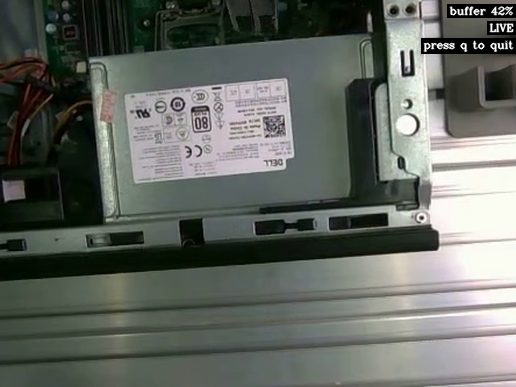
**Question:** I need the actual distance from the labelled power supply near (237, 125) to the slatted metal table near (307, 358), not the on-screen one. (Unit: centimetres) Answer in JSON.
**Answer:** {"value_cm": 24.4}

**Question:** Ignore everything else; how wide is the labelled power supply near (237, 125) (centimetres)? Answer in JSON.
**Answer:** {"value_cm": 8.9}

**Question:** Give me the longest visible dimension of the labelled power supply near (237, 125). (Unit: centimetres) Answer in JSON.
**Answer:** {"value_cm": 13.4}

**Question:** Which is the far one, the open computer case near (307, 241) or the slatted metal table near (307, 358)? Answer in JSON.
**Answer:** {"value": "slatted metal table"}

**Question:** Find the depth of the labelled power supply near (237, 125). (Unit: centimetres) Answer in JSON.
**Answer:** {"value_cm": 21.6}

